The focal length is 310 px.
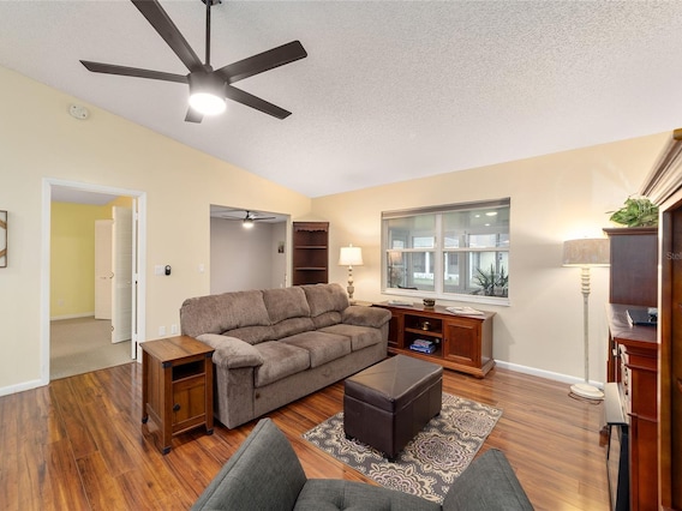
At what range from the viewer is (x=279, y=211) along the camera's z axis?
5211 millimetres

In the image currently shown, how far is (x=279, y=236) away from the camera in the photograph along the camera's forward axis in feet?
25.1

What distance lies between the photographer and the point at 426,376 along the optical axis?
239 cm

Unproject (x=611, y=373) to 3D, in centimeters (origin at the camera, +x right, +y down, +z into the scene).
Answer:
(208, 92, 248)

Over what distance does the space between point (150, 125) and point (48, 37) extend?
49.1 inches

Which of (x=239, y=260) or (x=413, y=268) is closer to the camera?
(x=413, y=268)

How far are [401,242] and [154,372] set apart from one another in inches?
142

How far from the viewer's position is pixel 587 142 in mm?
3130

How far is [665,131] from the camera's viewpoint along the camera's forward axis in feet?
9.31

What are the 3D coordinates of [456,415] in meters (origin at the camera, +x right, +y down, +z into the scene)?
(0.96, 1.35, 2.62)

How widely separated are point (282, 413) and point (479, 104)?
311 centimetres

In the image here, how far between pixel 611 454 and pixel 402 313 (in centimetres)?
232

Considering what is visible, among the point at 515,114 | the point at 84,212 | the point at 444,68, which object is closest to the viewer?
the point at 444,68

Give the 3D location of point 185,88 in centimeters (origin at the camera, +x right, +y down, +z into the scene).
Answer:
(-147, -158, 281)

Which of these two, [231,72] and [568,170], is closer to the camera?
[231,72]

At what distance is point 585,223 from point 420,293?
201 cm

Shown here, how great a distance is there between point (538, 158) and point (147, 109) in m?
4.32

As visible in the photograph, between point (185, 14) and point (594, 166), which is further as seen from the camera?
point (594, 166)

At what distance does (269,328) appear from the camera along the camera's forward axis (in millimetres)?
3207

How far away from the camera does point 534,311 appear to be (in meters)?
3.52

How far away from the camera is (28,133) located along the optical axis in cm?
289

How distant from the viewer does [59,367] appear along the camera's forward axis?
3416 millimetres

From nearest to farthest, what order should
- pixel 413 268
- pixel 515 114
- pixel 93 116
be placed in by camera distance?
pixel 515 114 → pixel 93 116 → pixel 413 268
